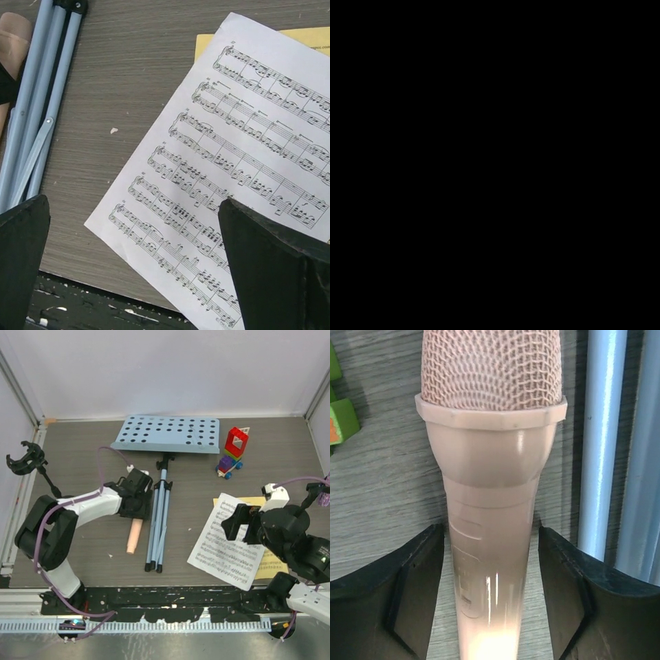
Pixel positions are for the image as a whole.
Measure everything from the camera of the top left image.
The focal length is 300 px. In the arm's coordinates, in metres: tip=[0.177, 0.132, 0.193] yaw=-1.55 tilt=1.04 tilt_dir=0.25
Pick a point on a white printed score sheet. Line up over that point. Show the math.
White printed score sheet: pixel (264, 151)
Going straight down, the gripper lands at: (198, 205)
Error right in the picture ≈ 0.069 m
Error up in the picture ≈ 0.054 m
Picture right, in the arm's axes = (cos(yaw), sin(yaw)) = (cos(-1.55), sin(-1.55)) = (0.021, -1.000)
Picture up, in the arm's axes = (-sin(yaw), cos(yaw)) = (1.000, 0.021)
Move = error right × picture right + error up × picture up = 0.069 × (0.021, -1.000) + 0.054 × (1.000, 0.021) = (0.055, -0.068) m
Target = tip + move = (0.177, 0.132) + (0.055, -0.068) = (0.232, 0.064) m
Distance to move = √(0.055² + (-0.068)²) = 0.087 m
Lined up before moving (within 0.02 m)? 0.087 ≥ 0.02, so no
